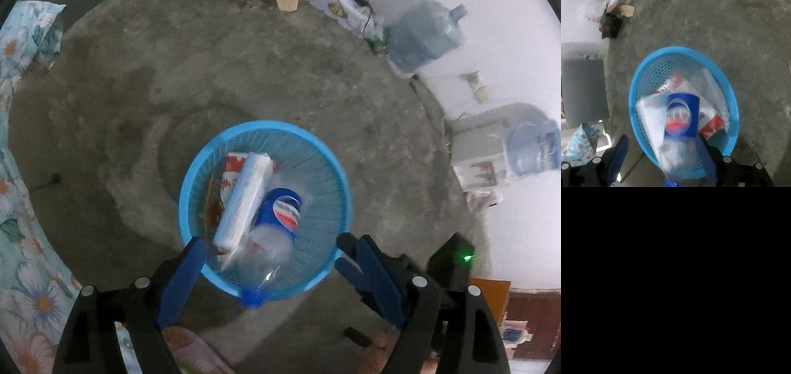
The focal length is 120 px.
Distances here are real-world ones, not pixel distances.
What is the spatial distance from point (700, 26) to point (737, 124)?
355 millimetres

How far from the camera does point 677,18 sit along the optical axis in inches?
16.41

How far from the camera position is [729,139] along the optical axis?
0.477 ft

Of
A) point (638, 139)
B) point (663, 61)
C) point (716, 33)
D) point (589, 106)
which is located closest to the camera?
point (663, 61)

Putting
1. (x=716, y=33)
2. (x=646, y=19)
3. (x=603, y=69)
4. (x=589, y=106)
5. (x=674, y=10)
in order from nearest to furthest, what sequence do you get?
(x=716, y=33)
(x=674, y=10)
(x=646, y=19)
(x=589, y=106)
(x=603, y=69)

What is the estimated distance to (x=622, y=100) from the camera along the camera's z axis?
28.80 inches

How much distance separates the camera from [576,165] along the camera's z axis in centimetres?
26.8

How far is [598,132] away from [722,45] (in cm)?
63.8

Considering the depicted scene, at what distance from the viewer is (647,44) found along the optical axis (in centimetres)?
53.7

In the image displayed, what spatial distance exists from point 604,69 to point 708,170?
3.662 ft

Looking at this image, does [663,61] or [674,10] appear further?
[674,10]

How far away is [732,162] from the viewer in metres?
0.070

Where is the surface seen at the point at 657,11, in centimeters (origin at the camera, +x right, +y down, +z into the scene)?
(-7.1, -40.6, 47.6)

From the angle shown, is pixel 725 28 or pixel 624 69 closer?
pixel 725 28

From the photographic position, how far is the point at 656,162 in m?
0.240

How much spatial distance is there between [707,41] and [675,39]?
0.439 feet

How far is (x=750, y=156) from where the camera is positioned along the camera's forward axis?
28.3 centimetres

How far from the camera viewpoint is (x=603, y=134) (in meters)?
1.035

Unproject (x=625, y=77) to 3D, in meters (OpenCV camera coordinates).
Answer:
(-0.305, -0.103, 0.682)

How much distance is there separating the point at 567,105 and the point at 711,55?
992 millimetres

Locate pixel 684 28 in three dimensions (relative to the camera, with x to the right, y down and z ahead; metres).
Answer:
(0.037, -0.245, 0.406)

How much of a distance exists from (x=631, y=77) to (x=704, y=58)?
56.1 cm

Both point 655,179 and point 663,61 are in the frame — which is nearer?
point 663,61
